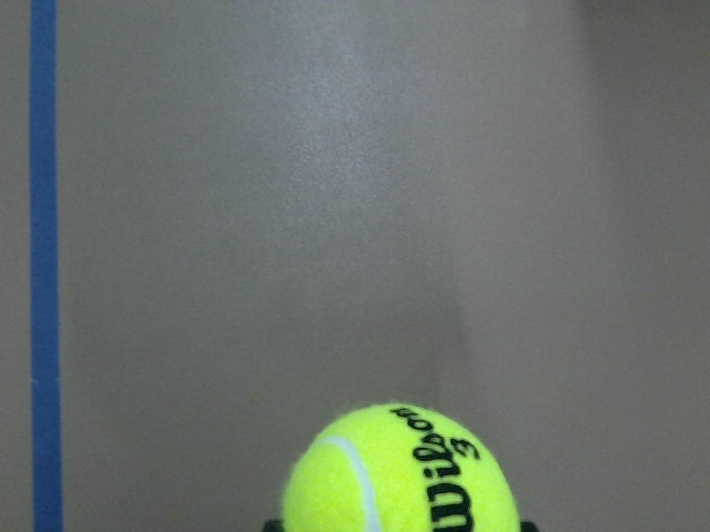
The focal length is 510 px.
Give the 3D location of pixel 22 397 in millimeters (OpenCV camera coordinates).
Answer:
(-125, 50, 191)

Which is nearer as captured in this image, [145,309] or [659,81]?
[145,309]

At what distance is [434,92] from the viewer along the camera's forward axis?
0.751 ft

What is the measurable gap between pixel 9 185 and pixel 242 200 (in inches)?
3.63

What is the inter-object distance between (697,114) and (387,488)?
228 millimetres

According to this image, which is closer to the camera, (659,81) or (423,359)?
(423,359)

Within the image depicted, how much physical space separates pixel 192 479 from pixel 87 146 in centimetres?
13.9

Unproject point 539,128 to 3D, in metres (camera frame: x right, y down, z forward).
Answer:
(0.083, -0.062, 0.231)

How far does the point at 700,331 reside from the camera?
0.727 feet

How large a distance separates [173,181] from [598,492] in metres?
0.214

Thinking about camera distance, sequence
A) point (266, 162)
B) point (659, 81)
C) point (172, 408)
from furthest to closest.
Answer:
point (659, 81), point (266, 162), point (172, 408)

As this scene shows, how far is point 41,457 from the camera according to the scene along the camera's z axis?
188 mm

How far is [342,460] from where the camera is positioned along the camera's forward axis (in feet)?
0.454

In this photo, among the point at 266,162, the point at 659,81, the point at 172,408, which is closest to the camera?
the point at 172,408

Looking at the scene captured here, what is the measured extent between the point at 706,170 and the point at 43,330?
293 millimetres

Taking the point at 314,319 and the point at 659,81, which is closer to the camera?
the point at 314,319

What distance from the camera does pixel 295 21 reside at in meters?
0.228

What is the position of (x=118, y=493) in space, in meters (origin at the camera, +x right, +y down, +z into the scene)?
(-0.088, 0.085, 0.188)

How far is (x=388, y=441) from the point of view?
14.0 centimetres

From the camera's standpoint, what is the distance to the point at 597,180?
229mm

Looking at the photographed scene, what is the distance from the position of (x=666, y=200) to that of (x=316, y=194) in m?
0.158

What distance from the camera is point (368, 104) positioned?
0.225m

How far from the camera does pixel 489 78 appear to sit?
233mm
